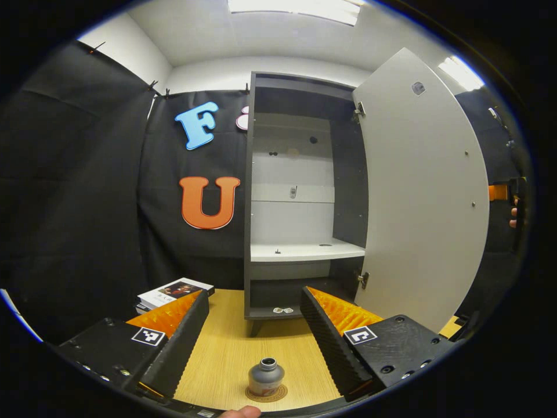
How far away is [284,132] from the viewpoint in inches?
28.22

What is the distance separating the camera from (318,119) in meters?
0.73

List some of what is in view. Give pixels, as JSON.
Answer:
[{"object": "small grey bottle", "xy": [266, 376]}]

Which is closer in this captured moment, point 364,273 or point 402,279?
point 402,279

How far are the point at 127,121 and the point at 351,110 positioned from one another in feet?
3.48

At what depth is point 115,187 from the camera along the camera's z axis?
60.9 cm

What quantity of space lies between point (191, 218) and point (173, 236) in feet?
0.48

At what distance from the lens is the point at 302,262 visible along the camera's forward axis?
2.308 ft

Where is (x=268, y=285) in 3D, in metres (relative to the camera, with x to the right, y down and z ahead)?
(-0.032, 0.324, 0.636)

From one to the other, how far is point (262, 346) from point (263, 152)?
2.570ft

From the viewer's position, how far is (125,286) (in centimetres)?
59.7

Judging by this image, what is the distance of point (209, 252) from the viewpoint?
2.736 ft

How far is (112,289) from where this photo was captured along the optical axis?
51.4 cm

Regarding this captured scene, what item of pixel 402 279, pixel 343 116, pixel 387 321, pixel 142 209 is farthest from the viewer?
pixel 142 209

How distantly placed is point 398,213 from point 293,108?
0.58 m

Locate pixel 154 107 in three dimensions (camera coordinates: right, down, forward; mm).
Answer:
(-784, -768, 829)

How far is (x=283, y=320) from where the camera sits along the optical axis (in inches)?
22.56

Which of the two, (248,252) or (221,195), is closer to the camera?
(248,252)
